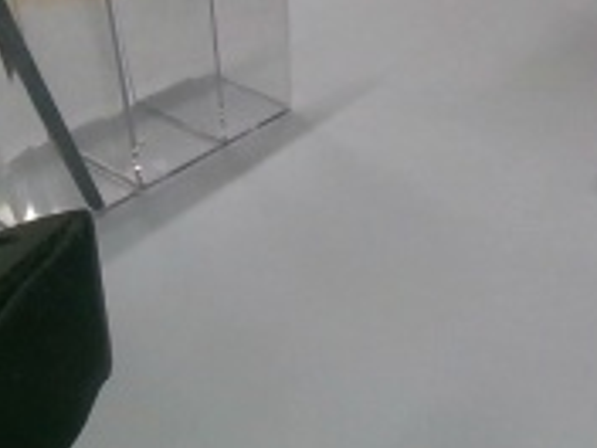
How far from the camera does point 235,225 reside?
26.0cm

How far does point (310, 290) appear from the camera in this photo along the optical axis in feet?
0.763

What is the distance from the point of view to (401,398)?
197 mm

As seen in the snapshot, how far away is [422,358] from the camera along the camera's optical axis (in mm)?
208

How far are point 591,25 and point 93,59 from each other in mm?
286

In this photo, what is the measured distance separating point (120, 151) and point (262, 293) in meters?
0.073

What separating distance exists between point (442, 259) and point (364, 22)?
206 millimetres

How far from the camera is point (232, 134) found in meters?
0.300

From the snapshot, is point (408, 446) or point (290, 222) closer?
point (408, 446)

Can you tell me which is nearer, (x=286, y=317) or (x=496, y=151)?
(x=286, y=317)

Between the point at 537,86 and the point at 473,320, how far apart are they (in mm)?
165

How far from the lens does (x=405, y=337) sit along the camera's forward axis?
21.5cm

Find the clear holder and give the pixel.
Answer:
(93, 18)

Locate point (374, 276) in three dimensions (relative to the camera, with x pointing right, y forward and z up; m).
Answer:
(0.025, 0.237, -0.017)

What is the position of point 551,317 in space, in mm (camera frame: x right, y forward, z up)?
(77, 218, -28)

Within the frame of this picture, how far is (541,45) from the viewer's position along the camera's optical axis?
375mm

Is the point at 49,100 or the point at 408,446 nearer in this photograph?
the point at 408,446

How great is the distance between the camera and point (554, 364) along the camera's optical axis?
20.3 cm
